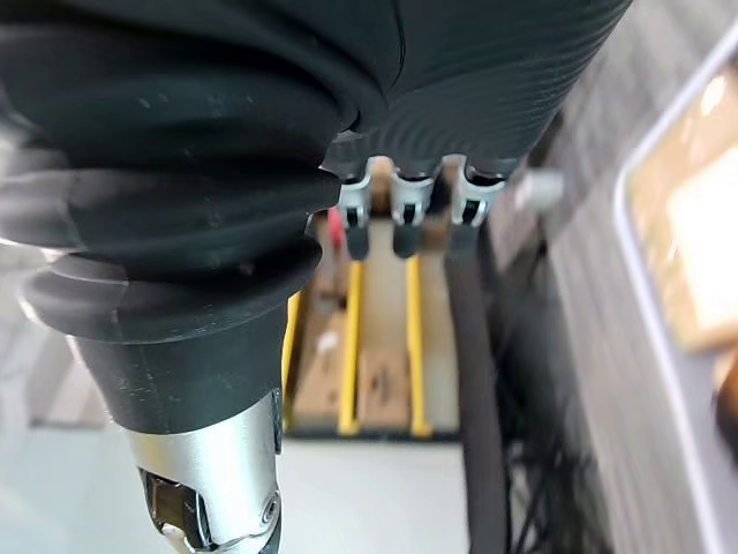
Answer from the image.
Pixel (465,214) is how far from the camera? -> 149 mm
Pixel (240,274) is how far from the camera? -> 57 mm
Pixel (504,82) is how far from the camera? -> 68 mm
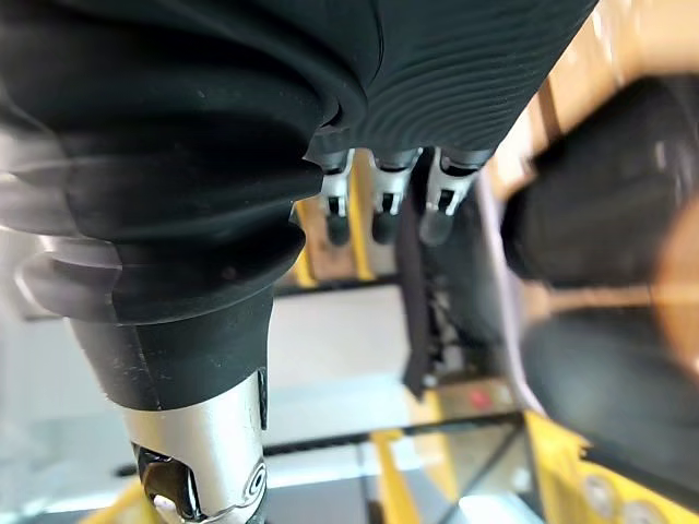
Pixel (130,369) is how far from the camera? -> 61 mm
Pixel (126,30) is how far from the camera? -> 36 mm
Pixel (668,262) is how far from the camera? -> 228 mm
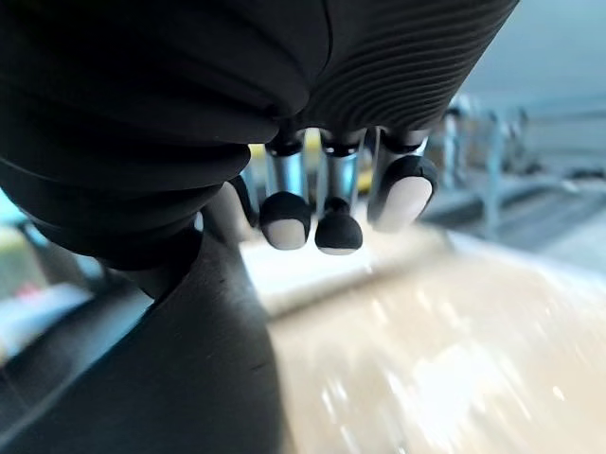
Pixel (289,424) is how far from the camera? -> 142 mm
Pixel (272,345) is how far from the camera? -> 123 mm
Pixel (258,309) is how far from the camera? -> 122 mm
